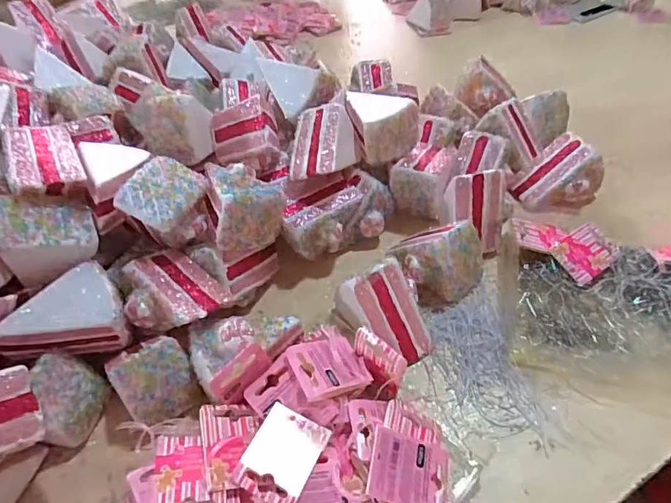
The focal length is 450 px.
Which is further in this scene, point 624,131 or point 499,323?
point 624,131

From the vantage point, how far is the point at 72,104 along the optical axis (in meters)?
0.45

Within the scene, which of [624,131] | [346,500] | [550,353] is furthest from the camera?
[624,131]

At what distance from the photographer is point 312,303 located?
1.395 feet

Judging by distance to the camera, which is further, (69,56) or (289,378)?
(69,56)

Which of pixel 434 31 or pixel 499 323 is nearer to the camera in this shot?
pixel 499 323

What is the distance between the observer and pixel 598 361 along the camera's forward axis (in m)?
0.37

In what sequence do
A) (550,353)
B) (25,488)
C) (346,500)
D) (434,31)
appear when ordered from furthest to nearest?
(434,31) > (550,353) > (25,488) > (346,500)

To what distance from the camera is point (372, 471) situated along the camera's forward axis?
0.29 metres

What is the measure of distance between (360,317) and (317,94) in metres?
0.27

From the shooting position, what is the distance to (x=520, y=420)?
1.138 feet

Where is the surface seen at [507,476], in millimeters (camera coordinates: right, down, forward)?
(123, 161, 319)

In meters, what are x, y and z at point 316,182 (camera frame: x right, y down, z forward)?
(-0.019, -0.069, 0.445)

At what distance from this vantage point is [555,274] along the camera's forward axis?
41.8 cm

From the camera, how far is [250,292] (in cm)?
41.6

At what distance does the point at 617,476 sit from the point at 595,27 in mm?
775

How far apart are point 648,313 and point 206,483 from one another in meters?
0.39

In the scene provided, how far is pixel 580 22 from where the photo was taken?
2.665 ft

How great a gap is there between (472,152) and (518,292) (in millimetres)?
167

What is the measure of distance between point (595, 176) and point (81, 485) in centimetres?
54.7

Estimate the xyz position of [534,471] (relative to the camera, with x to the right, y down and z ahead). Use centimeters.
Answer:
(14.3, 15.8, 32.1)

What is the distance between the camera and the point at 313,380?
321 millimetres

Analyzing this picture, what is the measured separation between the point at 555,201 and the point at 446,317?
196 mm
